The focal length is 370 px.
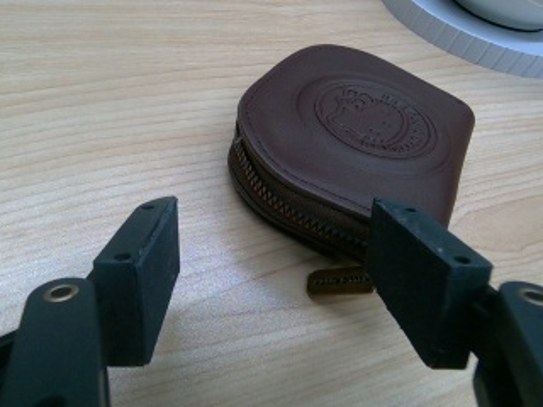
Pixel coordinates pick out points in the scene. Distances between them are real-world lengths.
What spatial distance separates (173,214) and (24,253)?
0.206ft

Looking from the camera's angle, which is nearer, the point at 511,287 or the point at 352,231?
the point at 511,287

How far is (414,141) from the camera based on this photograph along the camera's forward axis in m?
0.145

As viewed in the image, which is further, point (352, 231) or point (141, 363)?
point (352, 231)

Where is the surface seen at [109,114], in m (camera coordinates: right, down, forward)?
(-0.074, -0.040, 0.161)

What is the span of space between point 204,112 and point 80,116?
5.6cm

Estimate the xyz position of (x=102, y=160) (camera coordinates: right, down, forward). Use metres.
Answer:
(-0.069, -0.018, 0.145)

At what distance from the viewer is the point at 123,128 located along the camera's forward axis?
0.518 ft

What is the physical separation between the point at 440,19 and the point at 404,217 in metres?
0.228

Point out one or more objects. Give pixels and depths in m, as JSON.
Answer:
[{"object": "brown leather zip pouch", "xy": [353, 141], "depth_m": 0.137}]

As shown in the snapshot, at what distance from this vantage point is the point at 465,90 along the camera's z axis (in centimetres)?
23.8

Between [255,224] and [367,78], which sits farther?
[367,78]

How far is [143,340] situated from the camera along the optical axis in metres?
0.070

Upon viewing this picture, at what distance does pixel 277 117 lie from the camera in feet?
0.444

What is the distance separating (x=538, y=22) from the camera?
26.3cm

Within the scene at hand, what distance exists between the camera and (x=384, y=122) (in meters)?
0.148

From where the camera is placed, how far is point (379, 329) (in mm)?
130

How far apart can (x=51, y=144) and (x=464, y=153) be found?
0.169 m
